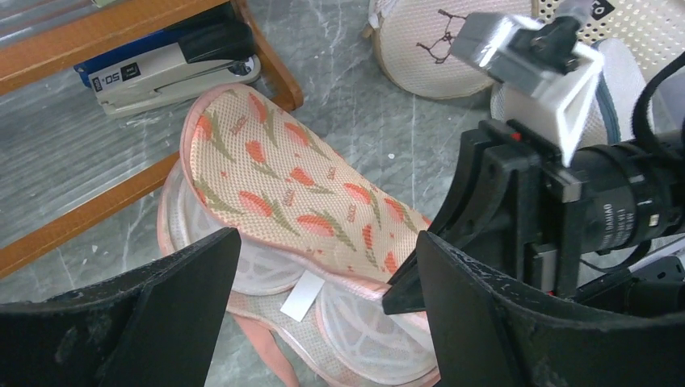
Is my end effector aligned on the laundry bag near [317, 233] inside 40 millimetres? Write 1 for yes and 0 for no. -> 0
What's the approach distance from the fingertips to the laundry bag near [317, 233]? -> 62 millimetres
